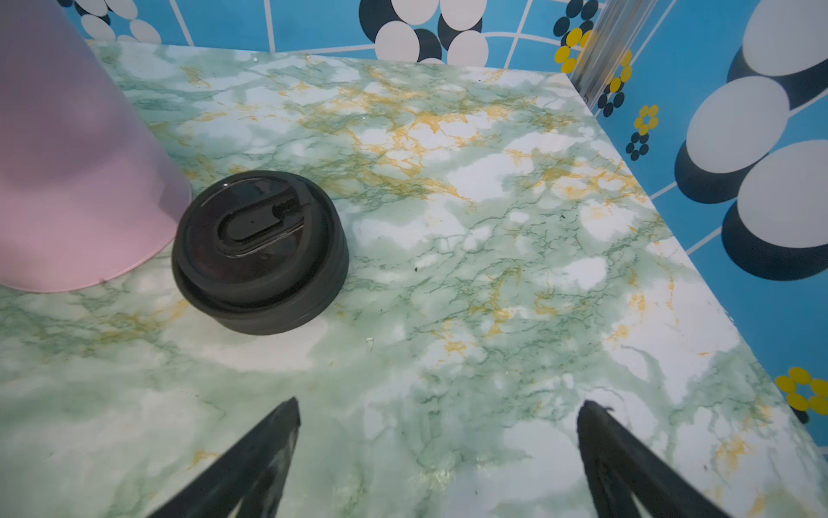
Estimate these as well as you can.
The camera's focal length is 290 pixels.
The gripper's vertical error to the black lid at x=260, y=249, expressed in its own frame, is 2 centimeters up.
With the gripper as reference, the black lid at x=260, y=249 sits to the left.
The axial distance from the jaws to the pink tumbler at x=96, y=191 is 8 centimeters.
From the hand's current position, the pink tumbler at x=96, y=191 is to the left.
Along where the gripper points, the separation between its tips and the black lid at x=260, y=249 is 7 centimeters.
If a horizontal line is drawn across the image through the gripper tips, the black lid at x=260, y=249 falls above it.
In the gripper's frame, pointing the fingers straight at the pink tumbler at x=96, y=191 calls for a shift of 17 centimeters to the left and 5 centimeters up.
